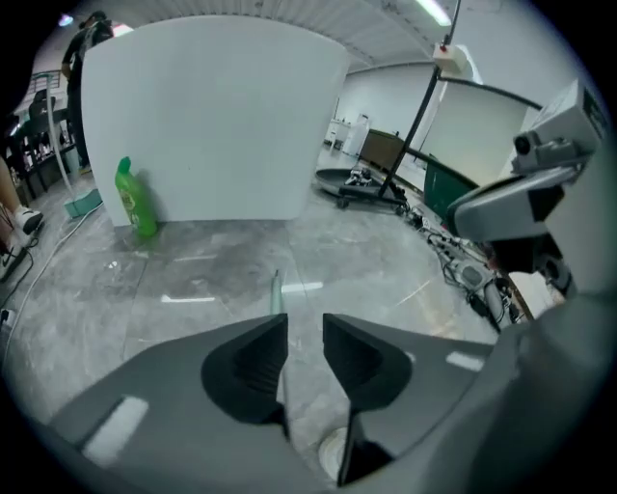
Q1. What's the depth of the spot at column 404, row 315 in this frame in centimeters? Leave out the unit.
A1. 35.2

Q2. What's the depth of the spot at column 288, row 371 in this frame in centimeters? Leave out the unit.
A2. 21.0

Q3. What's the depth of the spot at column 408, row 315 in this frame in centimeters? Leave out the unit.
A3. 35.3

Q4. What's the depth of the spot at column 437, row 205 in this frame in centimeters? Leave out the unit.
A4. 147.2

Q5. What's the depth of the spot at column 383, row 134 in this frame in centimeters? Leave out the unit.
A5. 212.8

